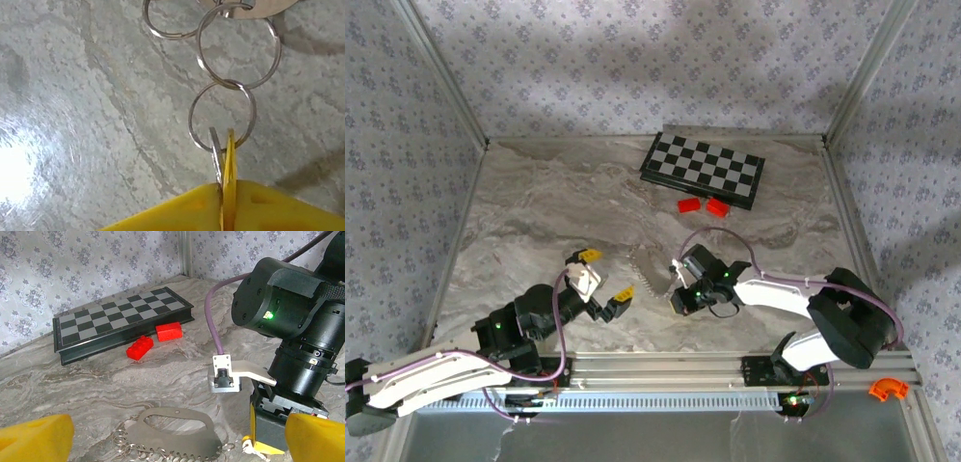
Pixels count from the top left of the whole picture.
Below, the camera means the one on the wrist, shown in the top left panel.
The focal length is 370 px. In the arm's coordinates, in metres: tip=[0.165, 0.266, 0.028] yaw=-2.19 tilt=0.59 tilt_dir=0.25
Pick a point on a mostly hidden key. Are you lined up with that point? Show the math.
Mostly hidden key: pixel (228, 161)
Spot straight below the gripper: (249, 181)
Error right in the picture ≈ 0.004 m
Error up in the picture ≈ 0.012 m
Picture right, in the arm's axes = (cos(yaw), sin(yaw)) = (cos(-2.19), sin(-2.19)) = (-0.580, -0.814)
Picture up, in the arm's axes = (-sin(yaw), cos(yaw)) = (0.814, -0.580)
Move = error right × picture right + error up × picture up = 0.004 × (-0.580, -0.814) + 0.012 × (0.814, -0.580) = (0.007, -0.010) m
Goal = tip + move = (0.165, 0.266) + (0.007, -0.010) = (0.172, 0.256) m
Distance to move = √(0.007² + (-0.010)²) = 0.012 m
Lined up (within 0.02 m)? 0.012 < 0.02, so yes
